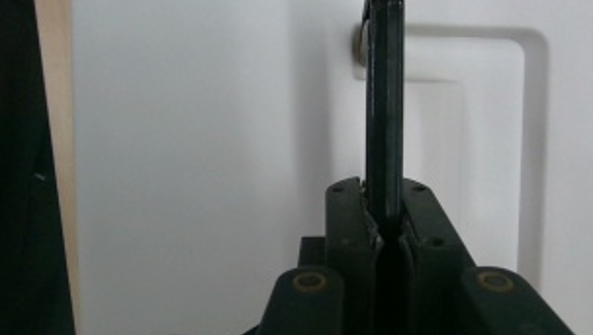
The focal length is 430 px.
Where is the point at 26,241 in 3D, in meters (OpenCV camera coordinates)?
(-0.216, 0.060, 0.360)

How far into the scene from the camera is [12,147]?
1.139 ft

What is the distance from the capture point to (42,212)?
1.182 feet

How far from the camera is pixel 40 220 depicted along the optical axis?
1.185ft

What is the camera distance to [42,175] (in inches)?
14.02

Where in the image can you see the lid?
(218, 149)

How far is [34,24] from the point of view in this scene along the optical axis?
0.361 m

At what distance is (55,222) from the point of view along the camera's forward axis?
0.368 m

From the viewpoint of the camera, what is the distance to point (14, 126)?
348 mm

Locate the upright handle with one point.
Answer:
(384,79)

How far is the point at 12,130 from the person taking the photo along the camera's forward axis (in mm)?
348
